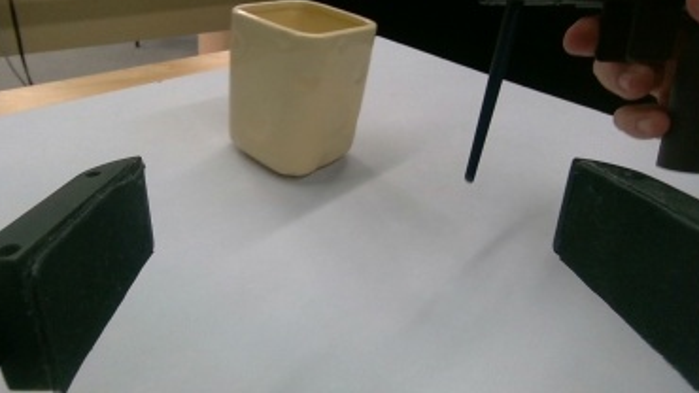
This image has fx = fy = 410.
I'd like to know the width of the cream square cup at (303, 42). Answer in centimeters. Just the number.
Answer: 9.8
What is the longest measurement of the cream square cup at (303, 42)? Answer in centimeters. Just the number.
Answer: 14.1
